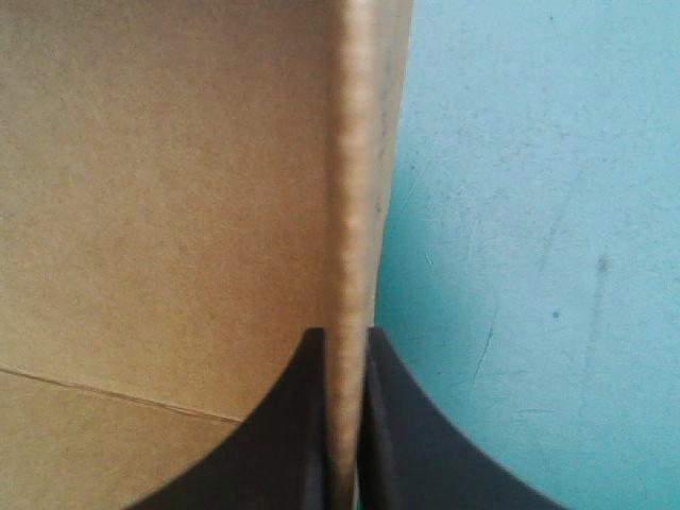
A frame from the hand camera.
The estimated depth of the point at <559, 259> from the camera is 29.9 centimetres.
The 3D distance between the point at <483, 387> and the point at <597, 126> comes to 16.2 centimetres.
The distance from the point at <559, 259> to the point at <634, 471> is 11.9 centimetres.
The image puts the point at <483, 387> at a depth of 29.9 centimetres.
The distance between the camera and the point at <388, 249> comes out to 31.4 centimetres.
